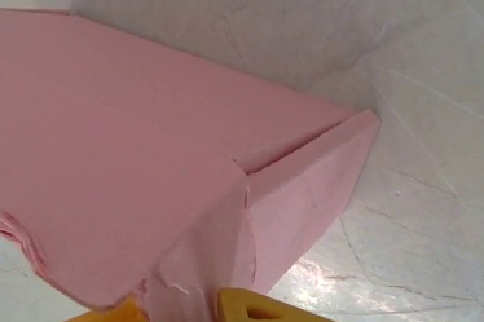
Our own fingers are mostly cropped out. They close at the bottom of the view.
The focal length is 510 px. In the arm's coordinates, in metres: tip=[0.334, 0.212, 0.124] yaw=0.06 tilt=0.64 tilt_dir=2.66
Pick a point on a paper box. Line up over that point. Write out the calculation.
Paper box: pixel (75, 139)
Going straight down, the gripper lands at: (192, 317)
Gap right in the image ≈ -0.024 m
Gap up in the image ≈ 0.032 m
Image right, in the arm's axes = (cos(yaw), sin(yaw)) = (cos(0.06), sin(0.06)) = (0.998, 0.060)
Image up, in the arm's axes = (-sin(yaw), cos(yaw)) = (-0.060, 0.998)
Move = gap right × image right + gap up × image up = -0.024 × (0.998, 0.060) + 0.032 × (-0.060, 0.998) = (-0.026, 0.030) m
New position = tip + move = (0.334, 0.212) + (-0.026, 0.030) = (0.308, 0.242) m
Distance to move = √((-0.026)² + 0.030²) = 0.040 m
Lined up already (within 0.02 m)? 0.040 ≥ 0.02, so no
